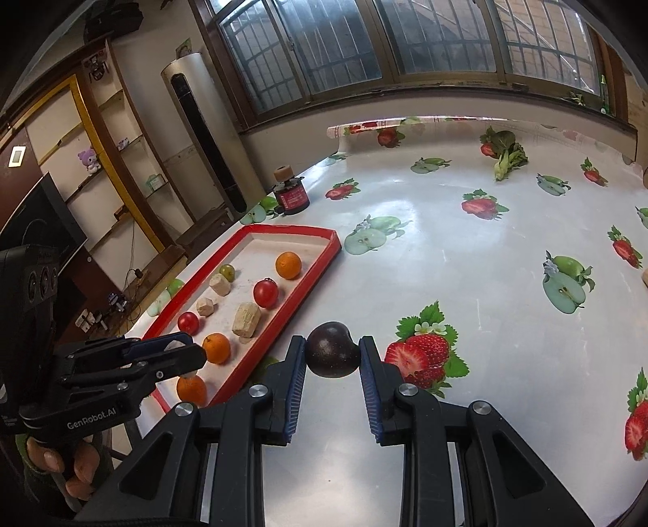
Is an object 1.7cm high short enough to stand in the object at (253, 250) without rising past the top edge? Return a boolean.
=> True
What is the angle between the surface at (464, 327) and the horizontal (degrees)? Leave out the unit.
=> 0
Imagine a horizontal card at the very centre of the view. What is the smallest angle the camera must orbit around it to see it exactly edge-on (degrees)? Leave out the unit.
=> 38
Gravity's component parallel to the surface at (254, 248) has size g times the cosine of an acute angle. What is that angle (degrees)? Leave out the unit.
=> 87
